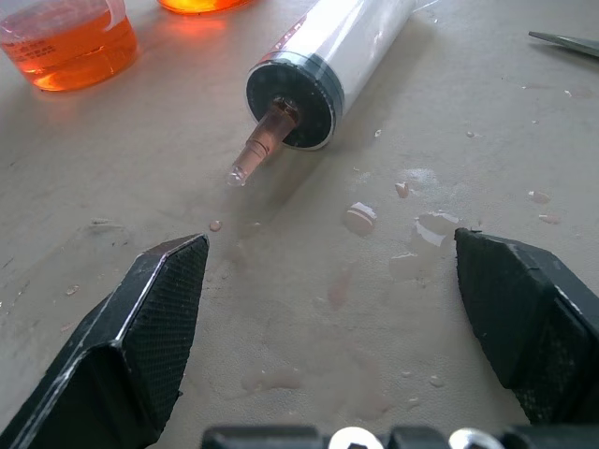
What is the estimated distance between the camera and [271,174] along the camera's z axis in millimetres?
139

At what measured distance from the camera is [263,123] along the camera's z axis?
13.0cm

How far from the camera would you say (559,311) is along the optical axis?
0.204 ft

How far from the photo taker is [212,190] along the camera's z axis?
13.8 centimetres

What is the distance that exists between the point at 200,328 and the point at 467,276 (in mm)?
73

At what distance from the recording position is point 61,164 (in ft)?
0.526

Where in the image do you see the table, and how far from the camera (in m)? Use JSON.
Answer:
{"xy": [360, 216], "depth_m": 0.122}

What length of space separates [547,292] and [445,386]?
0.118 feet

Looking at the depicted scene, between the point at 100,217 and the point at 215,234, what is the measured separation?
0.046 meters

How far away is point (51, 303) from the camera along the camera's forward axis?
4.44 inches

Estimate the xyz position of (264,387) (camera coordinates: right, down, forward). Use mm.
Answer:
(-7, 41, 92)

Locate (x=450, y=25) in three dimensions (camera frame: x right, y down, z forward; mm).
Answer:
(83, -106, 195)

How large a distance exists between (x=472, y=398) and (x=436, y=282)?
31mm

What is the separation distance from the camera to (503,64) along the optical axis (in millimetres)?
168

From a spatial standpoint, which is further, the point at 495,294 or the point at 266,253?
the point at 266,253

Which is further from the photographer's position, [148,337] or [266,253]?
[266,253]

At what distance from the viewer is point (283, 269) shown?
11.3 cm

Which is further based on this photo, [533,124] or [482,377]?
[533,124]
